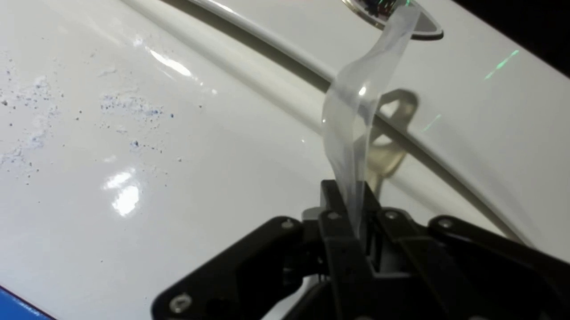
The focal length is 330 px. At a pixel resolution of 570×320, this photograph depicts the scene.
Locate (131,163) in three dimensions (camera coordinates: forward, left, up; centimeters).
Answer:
(20.3, 9.7, -0.1)

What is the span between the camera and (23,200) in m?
0.218

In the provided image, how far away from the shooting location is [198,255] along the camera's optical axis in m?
0.210

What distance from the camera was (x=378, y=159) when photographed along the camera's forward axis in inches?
8.26

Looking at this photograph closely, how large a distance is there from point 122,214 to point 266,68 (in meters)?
0.133

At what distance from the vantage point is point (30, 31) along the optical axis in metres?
0.197

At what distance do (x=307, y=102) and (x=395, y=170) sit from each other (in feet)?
0.235

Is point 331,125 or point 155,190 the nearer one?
point 331,125

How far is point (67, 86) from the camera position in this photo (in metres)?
0.199

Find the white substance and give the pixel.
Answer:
(129, 106)

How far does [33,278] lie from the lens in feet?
0.749

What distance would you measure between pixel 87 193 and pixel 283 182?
128 mm

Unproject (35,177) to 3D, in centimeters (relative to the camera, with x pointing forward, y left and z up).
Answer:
(21.4, 16.5, -1.0)

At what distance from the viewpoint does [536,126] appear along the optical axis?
0.694 ft

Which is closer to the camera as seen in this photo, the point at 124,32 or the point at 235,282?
the point at 235,282

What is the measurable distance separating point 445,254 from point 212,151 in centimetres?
13.9

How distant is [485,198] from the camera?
0.194 meters

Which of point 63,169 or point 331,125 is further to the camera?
point 63,169
